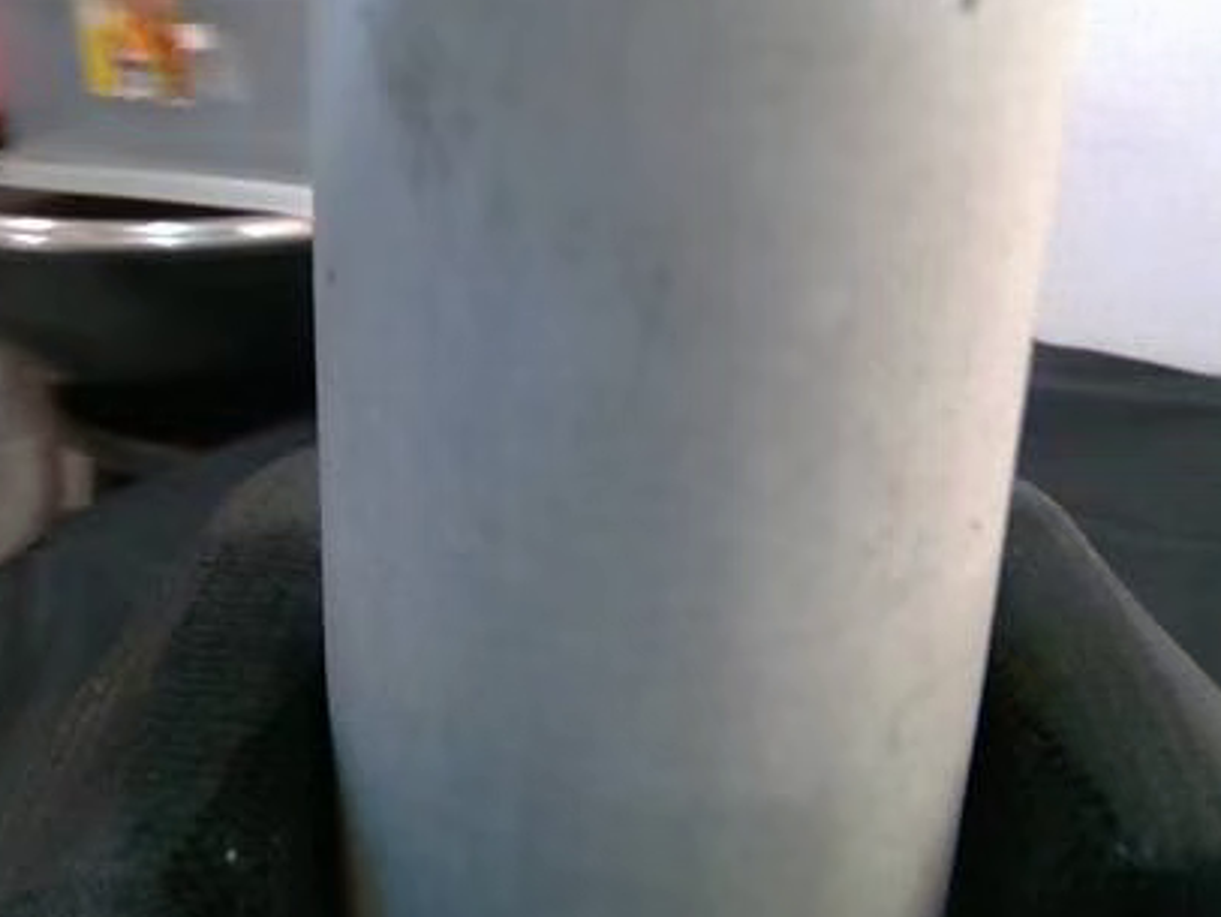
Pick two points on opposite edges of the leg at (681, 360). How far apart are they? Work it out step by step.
Actual size ≈ 3.3 cm
Endpoints: (320, 360), (1027, 360)
Apparent size = 1027 − 320 = 707 px
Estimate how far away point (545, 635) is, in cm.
5.4
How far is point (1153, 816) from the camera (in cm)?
5.6
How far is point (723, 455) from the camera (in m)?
0.05
